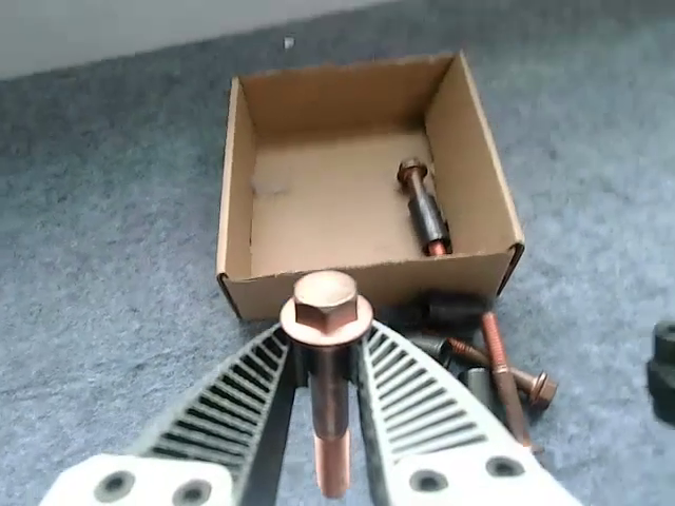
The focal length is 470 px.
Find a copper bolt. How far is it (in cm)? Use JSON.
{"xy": [540, 389], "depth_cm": 23.3}
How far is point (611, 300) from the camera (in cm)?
26.8
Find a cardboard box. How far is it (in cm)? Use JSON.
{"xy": [320, 137], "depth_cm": 34.9}
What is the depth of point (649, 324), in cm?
25.9
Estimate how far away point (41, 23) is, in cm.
38.5
